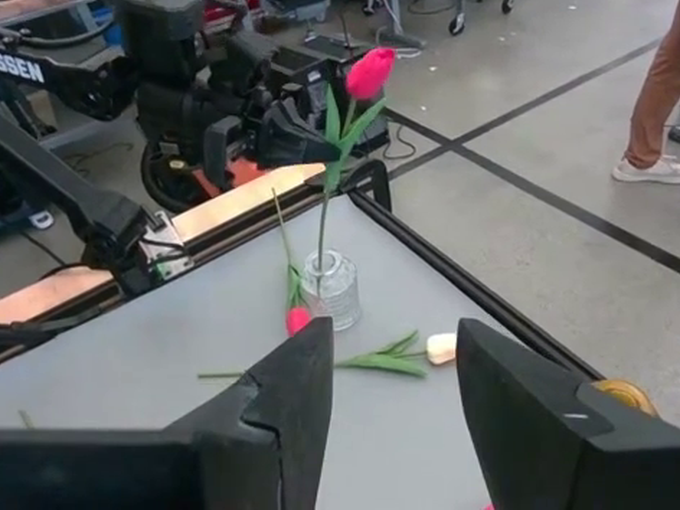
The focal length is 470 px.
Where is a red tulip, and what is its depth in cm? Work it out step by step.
Location: (369, 75)
Edge pixels: (354, 98), (385, 48)
Apparent span = √((385 − 354)² + (98 − 48)²) = 59 px
Physical span ≈ 5.4 cm
Depth = focal length × physical span / apparent span = 470 × 5.4 / 59 = 43.0 cm
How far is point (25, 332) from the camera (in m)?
0.629
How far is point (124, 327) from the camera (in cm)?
65.4
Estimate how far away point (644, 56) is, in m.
2.860
